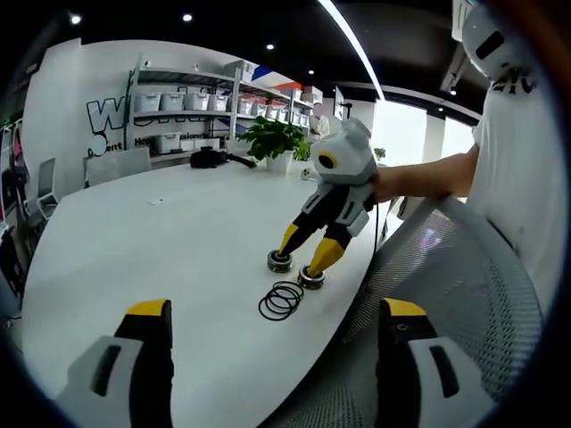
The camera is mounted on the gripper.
- Tell me which of the surface at (280, 134) and the surface at (335, 111) sits nearer to the lens. Reply in plain English.
- Comparing the surface at (280, 134) with the surface at (335, 111), the nearer to the camera is the surface at (280, 134).
- Now find how far the surface at (436, 240) is from the surface at (335, 111). A rough figure will do. Reply in plain English.
- The Euclidean distance from the surface at (335, 111) to the surface at (436, 240) measures 83 in.
- Which is at a greater distance from the camera, the surface at (285, 61) or the surface at (402, 152)? Reply in plain English.
- In this photo, of the surface at (285, 61) and the surface at (402, 152), the more distant one is the surface at (402, 152).
